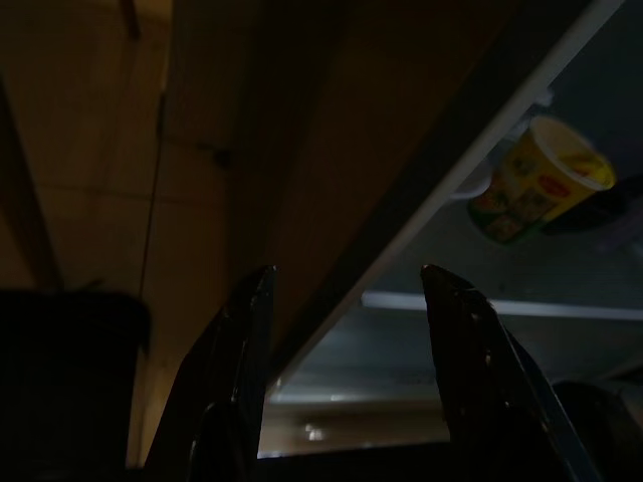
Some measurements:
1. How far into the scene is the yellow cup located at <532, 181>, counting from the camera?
The camera is 14.3 inches from the yellow cup located at <532, 181>.
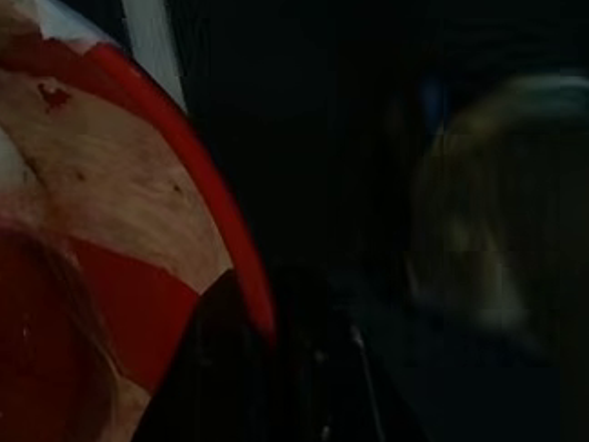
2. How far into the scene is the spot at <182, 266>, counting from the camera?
The camera is 5.2 inches from the spot at <182, 266>.
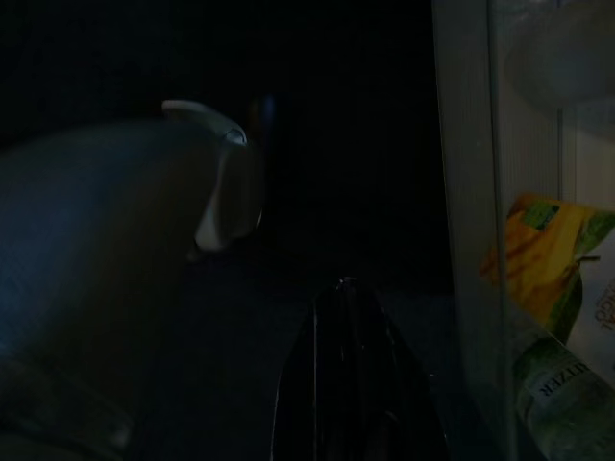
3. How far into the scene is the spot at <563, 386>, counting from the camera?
The camera is 8.8 inches from the spot at <563, 386>.
